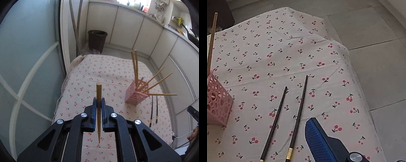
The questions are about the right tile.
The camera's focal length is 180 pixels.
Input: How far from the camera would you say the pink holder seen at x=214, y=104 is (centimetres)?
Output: Roughly 30.0 cm from the viewpoint.
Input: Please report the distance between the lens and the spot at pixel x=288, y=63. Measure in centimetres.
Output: Its depth is about 41.1 cm.
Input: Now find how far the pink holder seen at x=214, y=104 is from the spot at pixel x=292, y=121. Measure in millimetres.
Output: Just about 149 mm.
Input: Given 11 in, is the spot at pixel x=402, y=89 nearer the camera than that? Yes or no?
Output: No
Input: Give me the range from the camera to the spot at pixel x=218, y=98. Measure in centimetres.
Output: Its depth is about 31.2 cm.
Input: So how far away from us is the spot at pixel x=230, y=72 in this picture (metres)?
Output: Depth: 0.415 m.
